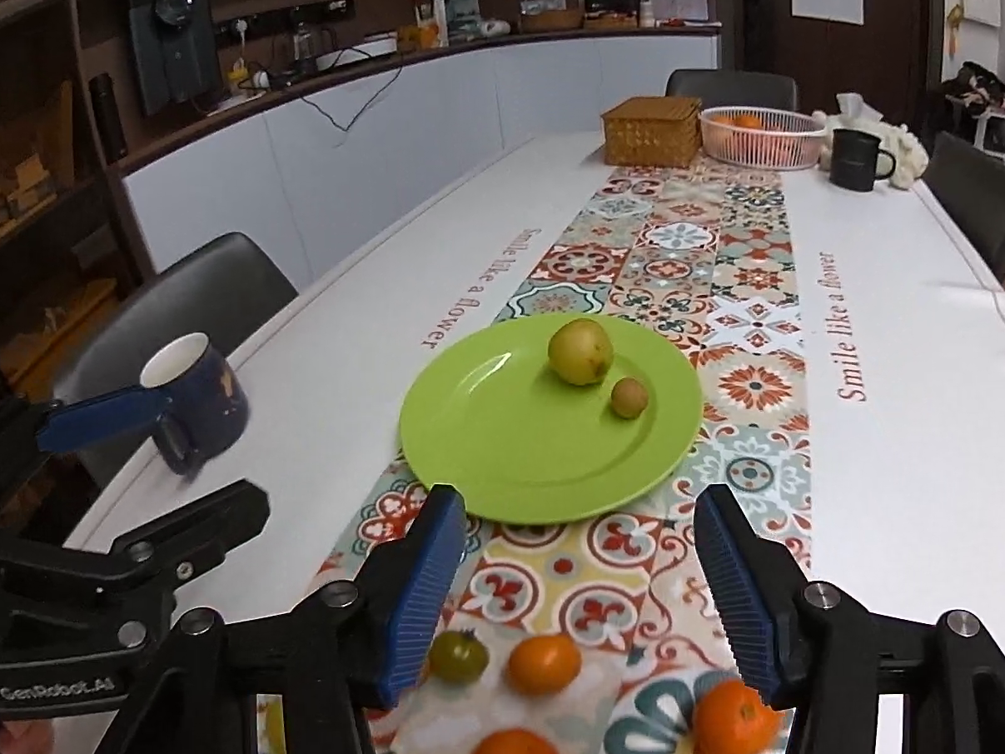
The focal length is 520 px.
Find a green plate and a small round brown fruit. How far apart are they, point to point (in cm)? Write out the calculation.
Green plate: at (532, 446), depth ≈ 34.5 cm
Small round brown fruit: at (629, 398), depth ≈ 35.1 cm
Gap in the image plane ≈ 7.4 cm
Depth gap = 35.1 − 34.5 = 0.6 cm
Total distance = √(gap in the image plane² + depth gap²) = √(7.4² + 0.6²) = 7.4 cm
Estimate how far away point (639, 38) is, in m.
1.609
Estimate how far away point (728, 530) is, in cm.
10.0
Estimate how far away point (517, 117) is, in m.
1.919
